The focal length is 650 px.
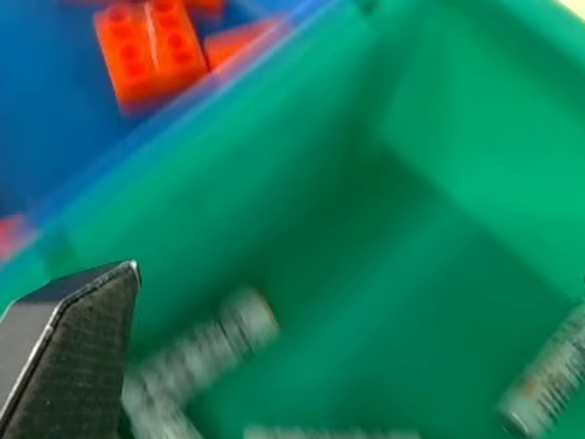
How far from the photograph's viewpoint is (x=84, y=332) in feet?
0.254

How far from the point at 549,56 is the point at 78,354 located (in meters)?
0.146

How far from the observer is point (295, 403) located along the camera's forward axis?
0.645 ft

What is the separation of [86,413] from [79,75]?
18.0 centimetres

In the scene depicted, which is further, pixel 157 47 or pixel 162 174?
pixel 157 47

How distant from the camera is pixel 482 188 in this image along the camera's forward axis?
0.732 ft

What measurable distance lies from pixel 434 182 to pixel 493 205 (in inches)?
0.86

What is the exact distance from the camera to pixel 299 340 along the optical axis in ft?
0.672

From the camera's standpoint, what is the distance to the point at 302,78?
0.161 meters

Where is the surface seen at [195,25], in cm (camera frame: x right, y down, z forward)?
(-3.7, -7.3, 24.5)

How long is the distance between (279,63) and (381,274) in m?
0.088

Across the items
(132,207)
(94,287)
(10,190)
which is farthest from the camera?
(10,190)

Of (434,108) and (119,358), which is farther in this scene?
(434,108)

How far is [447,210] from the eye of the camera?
230mm

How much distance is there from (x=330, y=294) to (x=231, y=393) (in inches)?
1.78

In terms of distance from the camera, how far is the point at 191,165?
14.9cm

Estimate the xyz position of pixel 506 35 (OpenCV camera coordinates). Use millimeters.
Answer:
(57, -49, 177)

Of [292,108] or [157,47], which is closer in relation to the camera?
[292,108]

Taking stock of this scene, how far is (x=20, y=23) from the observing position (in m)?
0.238

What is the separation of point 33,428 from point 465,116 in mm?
173

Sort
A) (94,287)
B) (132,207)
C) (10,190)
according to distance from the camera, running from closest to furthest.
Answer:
1. (94,287)
2. (132,207)
3. (10,190)

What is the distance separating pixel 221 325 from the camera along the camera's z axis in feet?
0.659

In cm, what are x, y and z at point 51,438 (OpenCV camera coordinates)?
(-2.5, 2.3, 6.6)
